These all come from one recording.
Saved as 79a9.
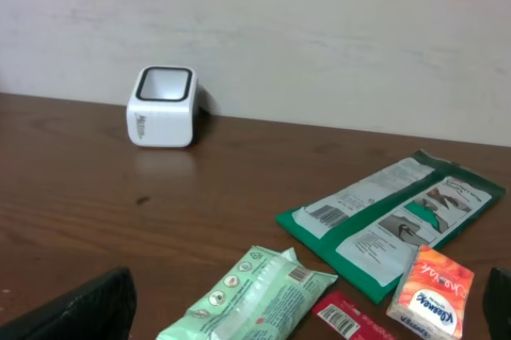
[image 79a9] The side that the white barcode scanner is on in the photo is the left.
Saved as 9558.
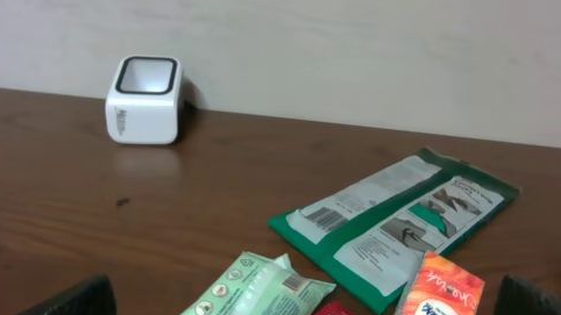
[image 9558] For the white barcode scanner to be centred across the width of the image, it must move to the right.
